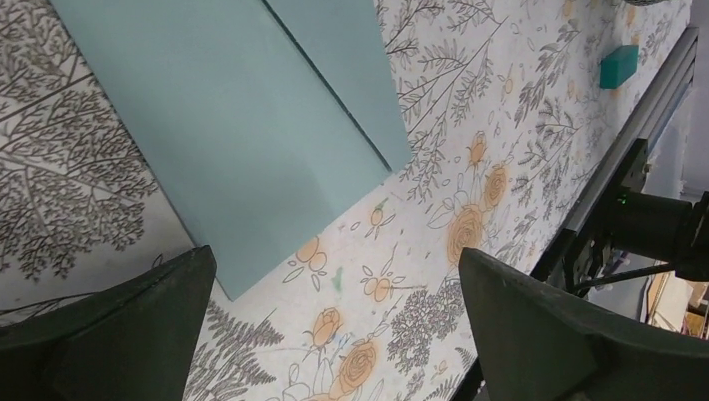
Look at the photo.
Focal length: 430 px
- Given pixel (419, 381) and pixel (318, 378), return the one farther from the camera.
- pixel (419, 381)
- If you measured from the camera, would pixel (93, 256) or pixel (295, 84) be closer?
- pixel (93, 256)
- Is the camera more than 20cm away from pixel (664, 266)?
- yes
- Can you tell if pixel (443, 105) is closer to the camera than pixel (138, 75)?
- no
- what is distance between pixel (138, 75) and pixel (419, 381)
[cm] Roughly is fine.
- 24cm
